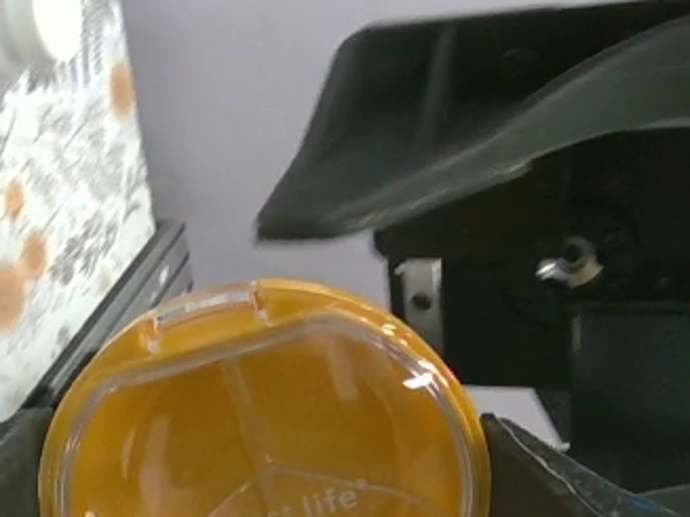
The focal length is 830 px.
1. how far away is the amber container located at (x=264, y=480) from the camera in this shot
That's 0.132 metres.
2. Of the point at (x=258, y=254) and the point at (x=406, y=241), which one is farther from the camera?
Farther: the point at (x=258, y=254)
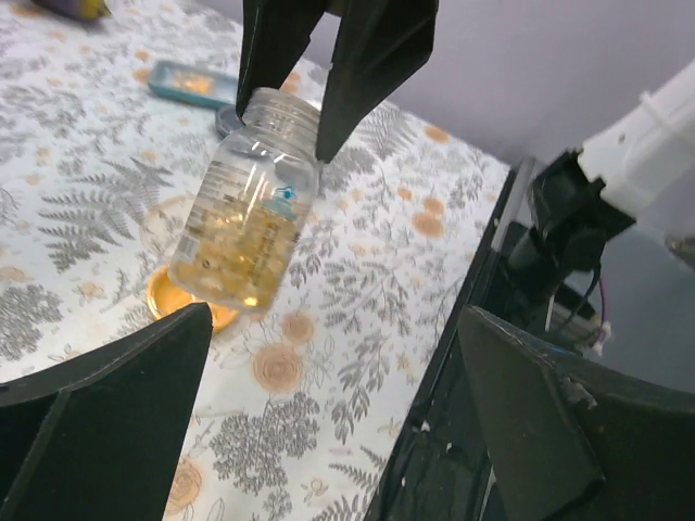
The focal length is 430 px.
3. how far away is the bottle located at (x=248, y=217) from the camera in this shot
That's 0.173 metres.
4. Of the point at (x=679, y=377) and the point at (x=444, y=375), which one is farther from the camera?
Farther: the point at (x=679, y=377)
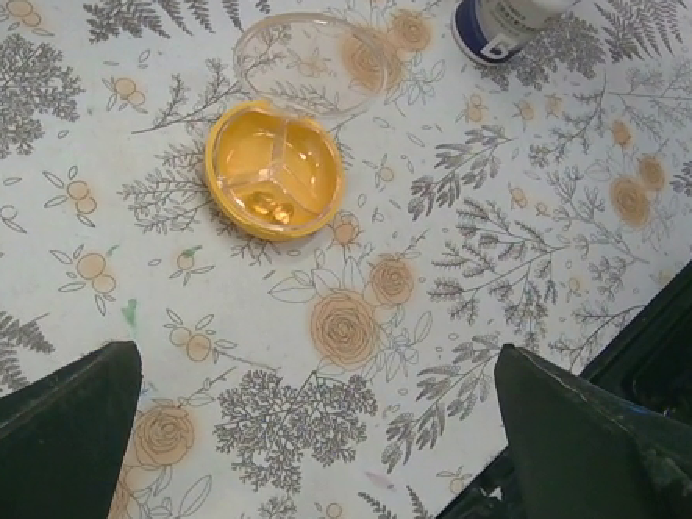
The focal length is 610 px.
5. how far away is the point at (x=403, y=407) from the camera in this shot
That's 0.322 metres.
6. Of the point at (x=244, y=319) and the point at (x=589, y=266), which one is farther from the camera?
Farther: the point at (x=589, y=266)
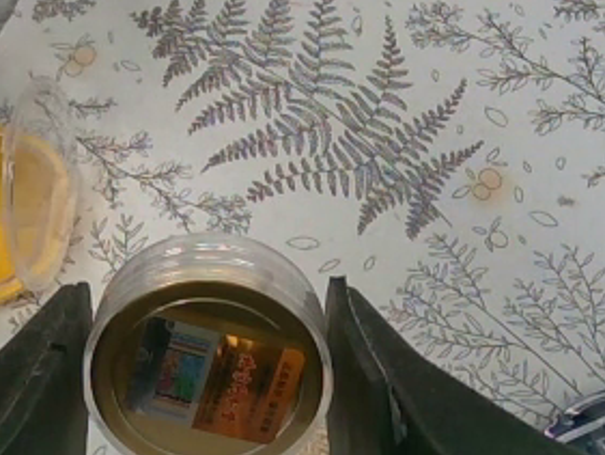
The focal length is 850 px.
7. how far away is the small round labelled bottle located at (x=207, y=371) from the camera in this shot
That's 0.132 metres.
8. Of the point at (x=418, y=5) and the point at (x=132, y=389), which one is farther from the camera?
Farther: the point at (x=418, y=5)
